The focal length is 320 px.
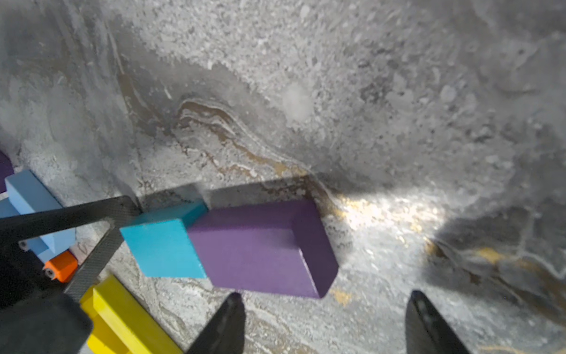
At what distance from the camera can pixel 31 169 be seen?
28.3 cm

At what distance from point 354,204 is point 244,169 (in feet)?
0.159

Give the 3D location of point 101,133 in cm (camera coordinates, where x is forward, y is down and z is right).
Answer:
(19.0, -2.4, -9.8)

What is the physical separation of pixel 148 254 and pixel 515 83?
6.89 inches

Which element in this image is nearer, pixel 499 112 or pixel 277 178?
pixel 499 112

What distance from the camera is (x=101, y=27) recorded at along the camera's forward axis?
15.0 cm

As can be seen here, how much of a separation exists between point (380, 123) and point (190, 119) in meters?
0.084

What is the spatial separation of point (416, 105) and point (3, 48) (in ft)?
0.856

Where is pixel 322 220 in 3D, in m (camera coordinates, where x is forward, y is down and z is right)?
(0.119, 0.015, 0.016)

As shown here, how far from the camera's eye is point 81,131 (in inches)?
8.02

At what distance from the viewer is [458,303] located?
100 millimetres

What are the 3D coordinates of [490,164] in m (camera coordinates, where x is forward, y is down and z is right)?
(0.076, -0.003, 0.054)

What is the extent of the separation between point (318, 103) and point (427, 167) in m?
0.038

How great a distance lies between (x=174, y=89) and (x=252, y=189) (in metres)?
0.051

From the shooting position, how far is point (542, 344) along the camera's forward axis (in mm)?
89

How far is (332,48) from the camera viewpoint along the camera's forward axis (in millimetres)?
88

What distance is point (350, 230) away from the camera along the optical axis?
114 millimetres

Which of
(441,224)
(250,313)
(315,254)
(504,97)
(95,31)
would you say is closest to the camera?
(504,97)

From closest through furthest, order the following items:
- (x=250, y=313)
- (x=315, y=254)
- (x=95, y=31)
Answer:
(x=315, y=254)
(x=95, y=31)
(x=250, y=313)

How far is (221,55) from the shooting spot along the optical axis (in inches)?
4.50

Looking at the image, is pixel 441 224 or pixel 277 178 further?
pixel 277 178

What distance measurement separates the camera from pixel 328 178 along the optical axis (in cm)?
11.0

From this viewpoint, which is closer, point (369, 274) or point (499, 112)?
point (499, 112)
